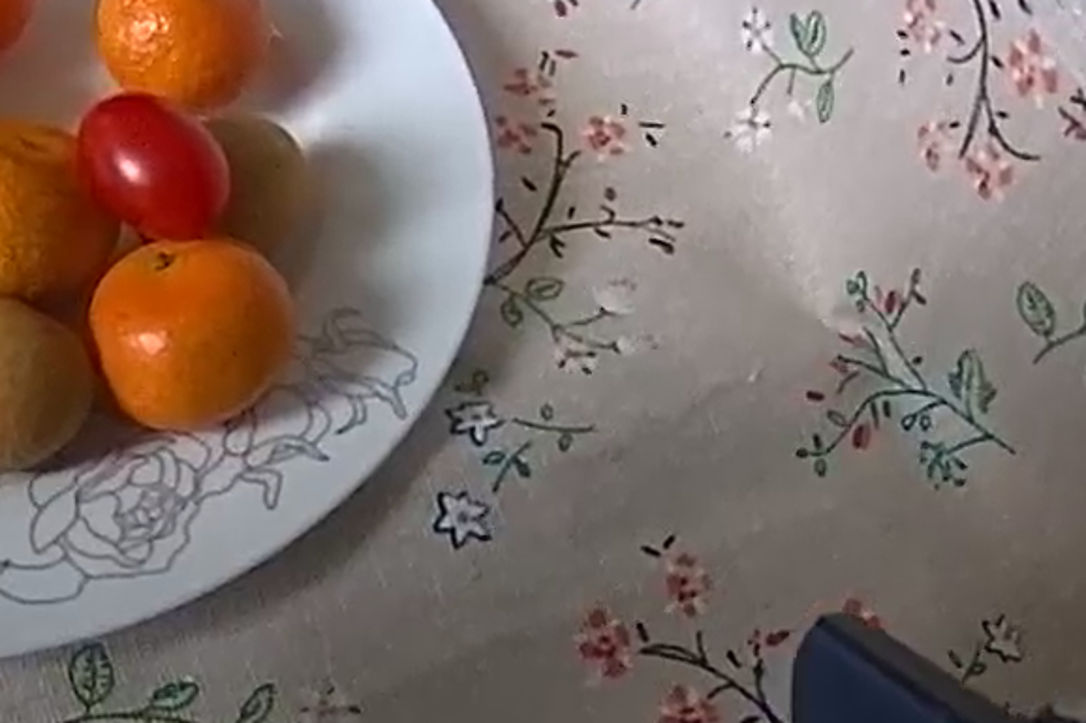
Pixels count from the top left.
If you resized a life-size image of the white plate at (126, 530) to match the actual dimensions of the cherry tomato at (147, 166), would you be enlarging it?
no

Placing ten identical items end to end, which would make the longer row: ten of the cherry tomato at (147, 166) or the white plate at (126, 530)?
the white plate

